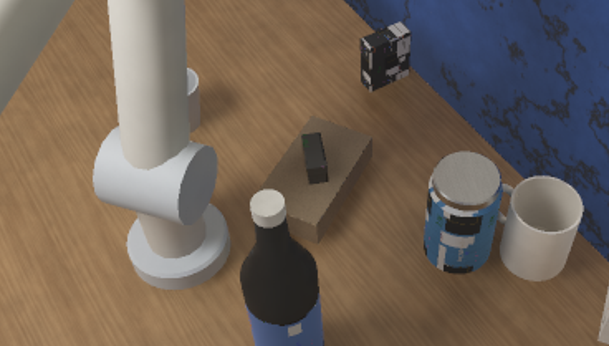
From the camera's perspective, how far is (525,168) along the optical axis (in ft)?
4.81

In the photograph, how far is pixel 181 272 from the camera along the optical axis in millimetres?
989

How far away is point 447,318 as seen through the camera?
960 millimetres

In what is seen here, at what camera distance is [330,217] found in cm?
104.8

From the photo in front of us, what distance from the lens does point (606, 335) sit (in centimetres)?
90.8

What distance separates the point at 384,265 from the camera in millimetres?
1015

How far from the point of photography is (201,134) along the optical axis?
117.6 cm

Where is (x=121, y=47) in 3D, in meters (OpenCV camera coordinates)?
(-0.176, -0.123, 0.812)

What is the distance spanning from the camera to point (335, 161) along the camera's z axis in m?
1.07

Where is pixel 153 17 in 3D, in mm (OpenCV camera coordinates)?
(-142, -148, 787)

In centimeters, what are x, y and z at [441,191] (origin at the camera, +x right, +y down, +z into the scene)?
(15.6, 2.1, 89.8)

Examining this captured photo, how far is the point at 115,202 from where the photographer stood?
0.92 m
